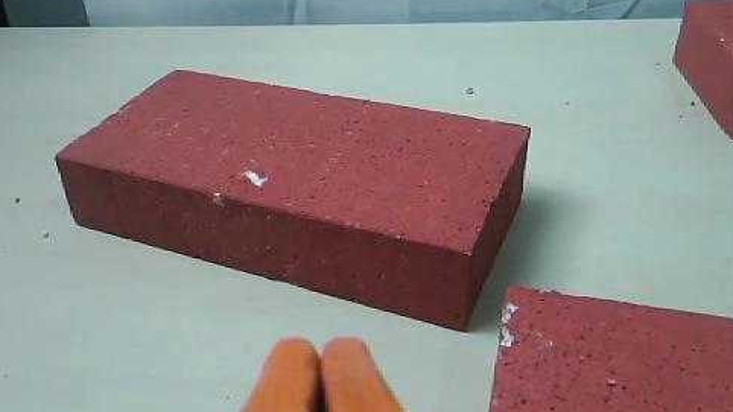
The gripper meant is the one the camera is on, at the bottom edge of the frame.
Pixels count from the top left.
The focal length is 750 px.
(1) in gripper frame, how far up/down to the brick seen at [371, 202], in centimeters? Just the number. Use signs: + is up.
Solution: -5.8
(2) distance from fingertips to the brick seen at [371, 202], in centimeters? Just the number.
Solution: 24.8
